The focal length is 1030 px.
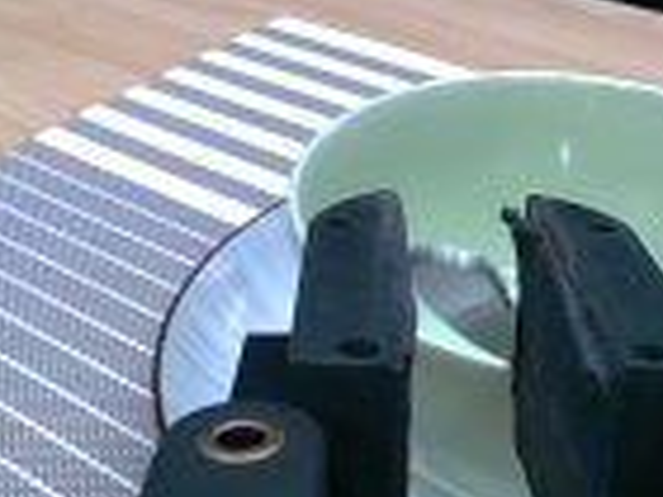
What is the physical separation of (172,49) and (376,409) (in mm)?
401

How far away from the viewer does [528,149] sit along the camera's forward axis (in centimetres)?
26.6

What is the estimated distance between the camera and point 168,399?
22.7cm

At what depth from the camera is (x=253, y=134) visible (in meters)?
0.394

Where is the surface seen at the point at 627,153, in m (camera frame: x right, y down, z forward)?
(0.076, -0.024, 0.261)

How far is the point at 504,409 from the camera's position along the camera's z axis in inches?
6.96

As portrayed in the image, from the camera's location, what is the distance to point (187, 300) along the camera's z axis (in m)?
0.256

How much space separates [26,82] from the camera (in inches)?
17.03

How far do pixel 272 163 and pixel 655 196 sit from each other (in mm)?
158

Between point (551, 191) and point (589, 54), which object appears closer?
point (551, 191)

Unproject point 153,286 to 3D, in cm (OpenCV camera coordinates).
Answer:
(-5.3, 1.2, 31.5)

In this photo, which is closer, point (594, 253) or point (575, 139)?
point (594, 253)

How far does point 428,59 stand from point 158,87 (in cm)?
11.7

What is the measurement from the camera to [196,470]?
0.224ft

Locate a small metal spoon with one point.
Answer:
(456, 305)

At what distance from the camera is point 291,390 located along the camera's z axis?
7.7 cm

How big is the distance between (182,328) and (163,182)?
0.413 feet

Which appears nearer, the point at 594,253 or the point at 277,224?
the point at 594,253
